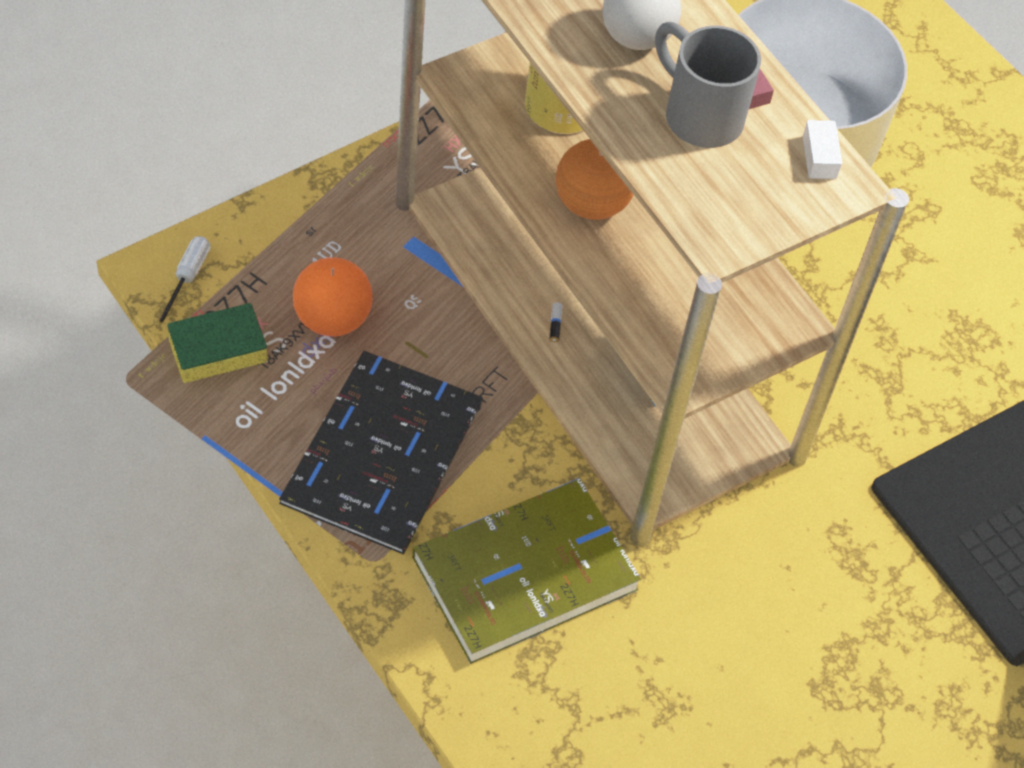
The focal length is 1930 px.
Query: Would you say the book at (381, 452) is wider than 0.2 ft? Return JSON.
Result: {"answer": true}
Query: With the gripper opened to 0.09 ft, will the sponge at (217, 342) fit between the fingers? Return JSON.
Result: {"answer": false}
